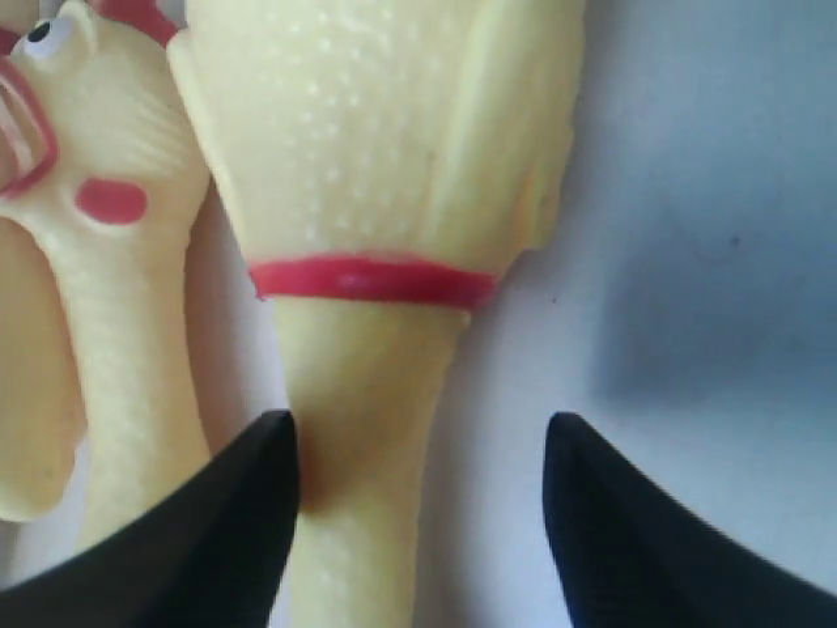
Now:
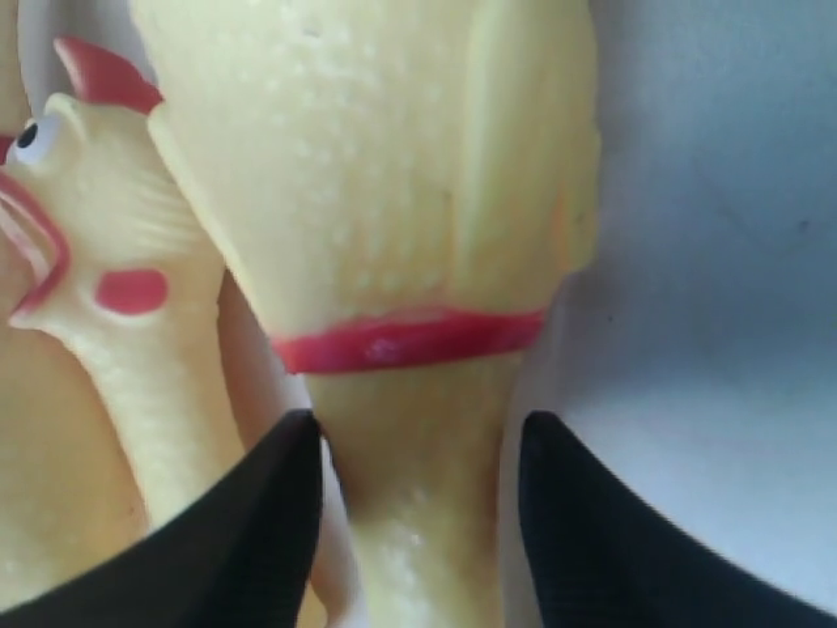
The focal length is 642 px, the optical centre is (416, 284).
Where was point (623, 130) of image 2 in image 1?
[593, 135]
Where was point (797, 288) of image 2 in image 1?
[717, 298]
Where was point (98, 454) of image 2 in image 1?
[49, 352]
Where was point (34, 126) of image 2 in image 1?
[46, 25]
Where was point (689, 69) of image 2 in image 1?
[660, 92]
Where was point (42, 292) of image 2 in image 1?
[23, 185]
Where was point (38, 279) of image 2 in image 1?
[21, 172]
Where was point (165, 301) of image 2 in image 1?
[141, 218]
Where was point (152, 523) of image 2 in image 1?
[90, 431]
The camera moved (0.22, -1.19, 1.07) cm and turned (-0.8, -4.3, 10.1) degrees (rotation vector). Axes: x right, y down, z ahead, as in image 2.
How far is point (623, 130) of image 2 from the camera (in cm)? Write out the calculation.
Same point in image 1: (593, 135)
Lens distortion: small
Corrected for the turn = (593, 135) rotated by (0.8, 4.3, -10.1) degrees = (616, 88)
Disparity in y = 88 − 130 = -42 px
Pixels from centre = 88 − 284 = -196 px
Depth = (focal length × move down − pixels from centre × move ahead) ÷ disparity = (642 × (-1.19) − (-196) × 1.07) ÷ (-42) = (-763.98 − (-209.72)) ÷ (-42) = -554.26 ÷ (-42) = 13.2 cm
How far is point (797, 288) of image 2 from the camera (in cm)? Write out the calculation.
Same point in image 1: (717, 298)
Lens distortion: small
Corrected for the turn = (717, 298) rotated by (0.8, 4.3, -10.1) degrees = (775, 230)
Disparity in y = 230 − 288 = -58 px
Pixels from centre = 230 − 284 = -54 px
Depth = (focal length × move down − pixels from centre × move ahead) ÷ disparity = (642 × (-1.19) − (-54) × 1.07) ÷ (-58) = (-763.98 − (-57.78)) ÷ (-58) = -706.2 ÷ (-58) = 12.2 cm
